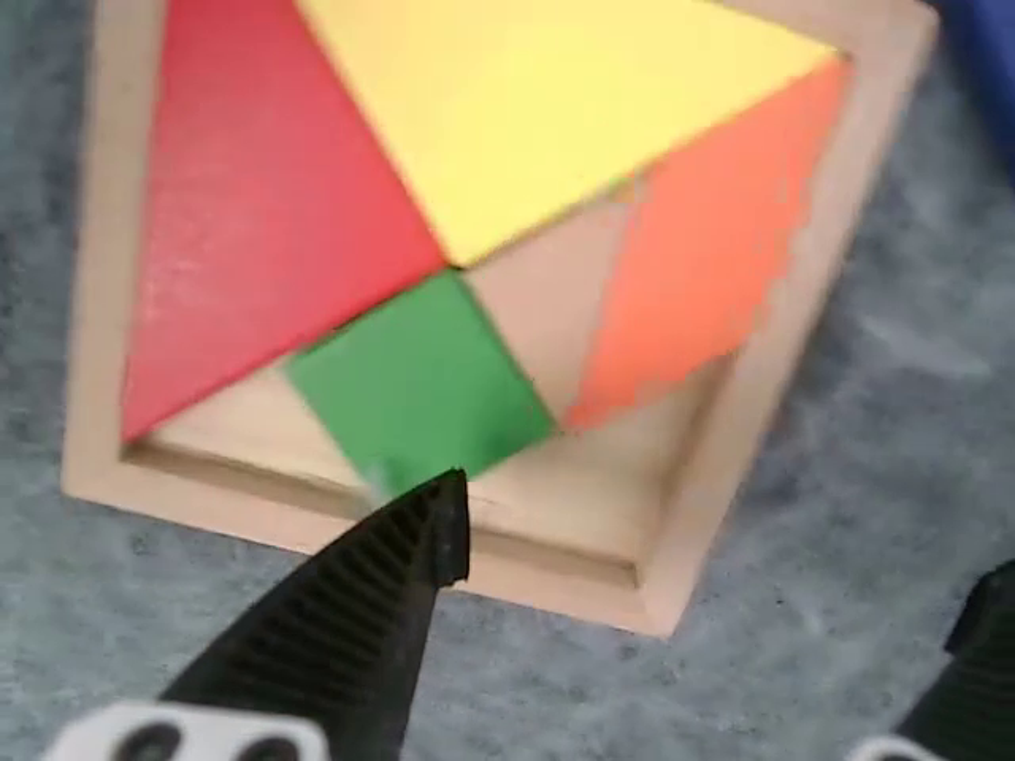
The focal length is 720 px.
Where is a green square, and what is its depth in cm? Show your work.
Pixel: (417, 389)
Edge pixels: (340, 445), (504, 346)
Span in pixels = √((504 − 340)² + (445 − 346)²) = 192 px
Real span ≈ 3.7 cm
Distance = focal length × real span ÷ span in pixels = 720 × 3.7 ÷ 192 = 13.9 cm
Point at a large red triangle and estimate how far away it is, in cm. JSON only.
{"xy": [283, 225], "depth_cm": 12.7}
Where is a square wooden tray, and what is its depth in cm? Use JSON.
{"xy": [597, 523], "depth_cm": 15.1}
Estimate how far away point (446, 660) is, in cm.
16.4
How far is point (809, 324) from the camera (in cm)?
14.1
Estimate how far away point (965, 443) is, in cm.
15.0
